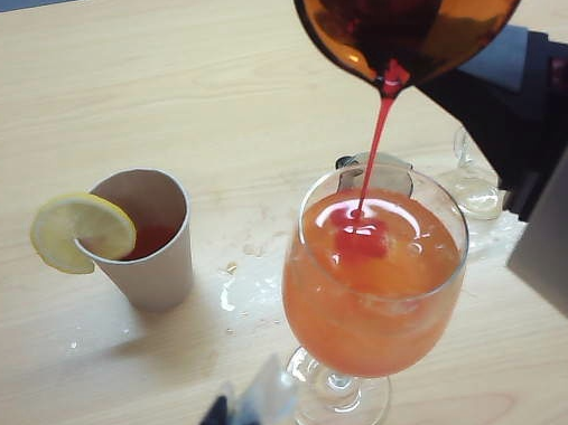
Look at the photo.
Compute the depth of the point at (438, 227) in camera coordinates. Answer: About 21.2 cm.
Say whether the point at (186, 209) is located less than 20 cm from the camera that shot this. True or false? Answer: False.
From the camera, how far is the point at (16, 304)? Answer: About 39.3 cm.
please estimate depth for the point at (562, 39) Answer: About 58.2 cm.
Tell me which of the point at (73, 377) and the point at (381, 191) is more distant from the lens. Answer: The point at (73, 377).
